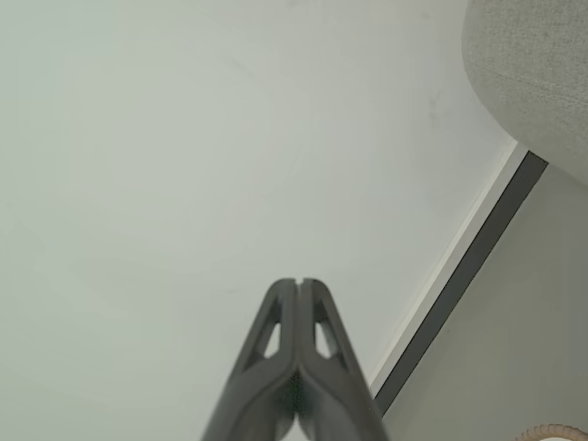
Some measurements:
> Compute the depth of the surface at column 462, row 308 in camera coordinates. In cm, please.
Approximately 82.3 cm
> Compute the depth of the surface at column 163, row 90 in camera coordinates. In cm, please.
Approximately 63.8 cm
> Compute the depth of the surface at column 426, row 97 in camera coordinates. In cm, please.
Approximately 67.3 cm
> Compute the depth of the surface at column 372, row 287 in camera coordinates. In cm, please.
Approximately 78.0 cm
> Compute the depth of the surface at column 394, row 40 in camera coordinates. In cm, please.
Approximately 64.0 cm
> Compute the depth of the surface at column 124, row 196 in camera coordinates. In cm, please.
Approximately 68.5 cm
